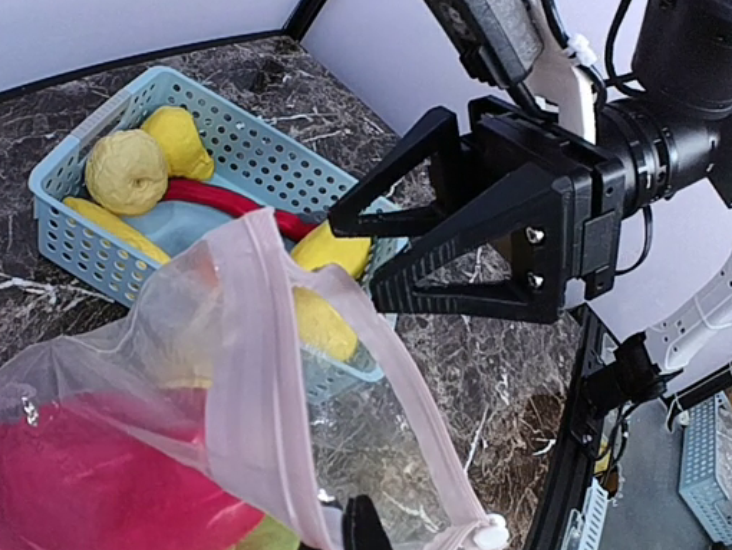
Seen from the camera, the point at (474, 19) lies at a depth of 153 millimeters.
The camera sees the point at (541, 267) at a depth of 183 millimeters.
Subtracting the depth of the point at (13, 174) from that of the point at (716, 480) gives 285 millimeters.
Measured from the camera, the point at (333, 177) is 477 millimeters away.
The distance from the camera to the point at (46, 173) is 284 millimeters.
